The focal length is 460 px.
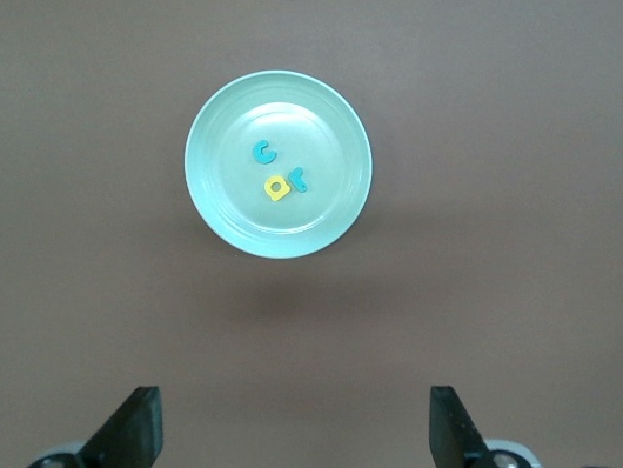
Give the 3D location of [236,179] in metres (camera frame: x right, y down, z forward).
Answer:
(-0.082, -0.060, 0.501)

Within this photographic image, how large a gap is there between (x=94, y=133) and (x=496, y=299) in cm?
49.2

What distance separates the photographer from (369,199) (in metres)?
0.508

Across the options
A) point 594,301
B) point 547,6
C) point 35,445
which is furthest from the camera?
point 35,445

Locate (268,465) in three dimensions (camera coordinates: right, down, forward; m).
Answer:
(-0.054, 0.294, 0.585)

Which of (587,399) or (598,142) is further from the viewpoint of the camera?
(587,399)

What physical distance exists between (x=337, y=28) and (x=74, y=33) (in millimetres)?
278

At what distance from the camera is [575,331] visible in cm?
53.3

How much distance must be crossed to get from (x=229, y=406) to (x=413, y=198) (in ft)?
1.105

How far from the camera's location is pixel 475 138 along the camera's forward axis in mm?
489

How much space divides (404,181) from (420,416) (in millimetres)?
293

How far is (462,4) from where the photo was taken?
46.0cm

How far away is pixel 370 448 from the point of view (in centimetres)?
57.5

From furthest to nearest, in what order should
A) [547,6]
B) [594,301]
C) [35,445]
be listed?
[35,445], [594,301], [547,6]

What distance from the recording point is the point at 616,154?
0.487 metres

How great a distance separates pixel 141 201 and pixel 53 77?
6.29 inches

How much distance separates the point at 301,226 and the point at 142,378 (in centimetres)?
27.3

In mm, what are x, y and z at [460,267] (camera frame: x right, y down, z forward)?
(171, 38, 521)

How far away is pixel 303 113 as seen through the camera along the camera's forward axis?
484mm

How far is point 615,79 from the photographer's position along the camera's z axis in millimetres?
471

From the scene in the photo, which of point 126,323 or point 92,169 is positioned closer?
point 92,169

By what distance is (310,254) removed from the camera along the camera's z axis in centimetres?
52.3
